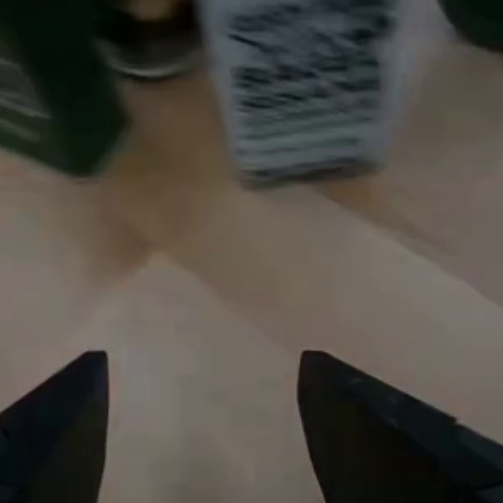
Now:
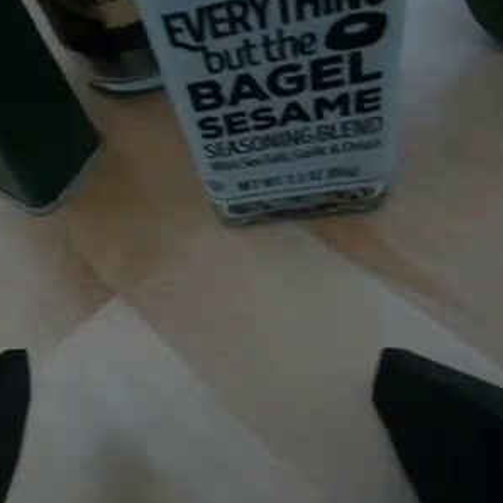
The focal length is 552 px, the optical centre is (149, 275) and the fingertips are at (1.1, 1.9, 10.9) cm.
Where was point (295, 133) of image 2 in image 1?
[314, 108]
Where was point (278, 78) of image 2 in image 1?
[305, 64]
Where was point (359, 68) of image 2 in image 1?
[369, 57]
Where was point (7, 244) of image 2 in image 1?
[52, 209]
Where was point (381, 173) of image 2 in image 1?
[378, 143]
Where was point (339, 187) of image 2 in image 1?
[345, 153]
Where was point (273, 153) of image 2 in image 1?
[295, 125]
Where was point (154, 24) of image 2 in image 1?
[216, 21]
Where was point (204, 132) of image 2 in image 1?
[240, 108]
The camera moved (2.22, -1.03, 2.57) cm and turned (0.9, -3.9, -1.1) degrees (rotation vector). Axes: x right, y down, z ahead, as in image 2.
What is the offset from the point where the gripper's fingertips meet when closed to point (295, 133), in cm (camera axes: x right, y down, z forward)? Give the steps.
In image 1: (314, 108)
Lens distortion: small
With the camera's turn undone = (314, 108) rotated by (-0.9, 3.9, 1.1) degrees = (358, 117)
Disparity in x = 358 − 295 = 63 px
Pixels from centre = 358 − 149 = 209 px
Depth = (focal length × move right − pixels from centre × move ahead) / disparity = (552 × 2.22 − 209 × 2.57) / 63 = (1225.44 − 537.13) / 63 = 688.31 / 63 = 10.9 cm
Right of the camera = (x − centre x) × depth / focal length = (295 − 149) × 10.9 / 552 = 2.9 cm
Down from the camera = (y − centre y) × depth / focal length = (133 − 275) × 10.9 / 552 = -2.8 cm
From the fingertips = (right, down, depth) − fingertips = (2.9, -2.8, 10.9) − (1.1, 1.9, 10.9) = (1.8, -4.7, 0.0) cm
Between the fingers? no
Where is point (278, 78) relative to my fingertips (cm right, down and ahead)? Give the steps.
In image 1: (305, 64)
Lens distortion: small
With the camera's turn undone = (305, 64) rotated by (-0.9, 3.9, 1.1) degrees = (349, 73)
Disparity in x = 349 − 278 = 71 px
Pixels from centre = 349 − 149 = 200 px
Depth = (focal length × move right − pixels from centre × move ahead) / disparity = (552 × 2.22 − 200 × 2.57) / 71 = (1225.44 − 514) / 71 = 711.44 / 71 = 10.0 cm
Right of the camera = (x − centre x) × depth / focal length = (278 − 149) × 10.0 / 552 = 2.3 cm
Down from the camera = (y − centre y) × depth / focal length = (78 − 275) × 10.0 / 552 = -3.6 cm
From the fingertips = (right, down, depth) − fingertips = (2.3, -3.6, 10.0) − (1.1, 1.9, 10.9) = (1.2, -5.5, -0.9) cm
Between the fingers? no
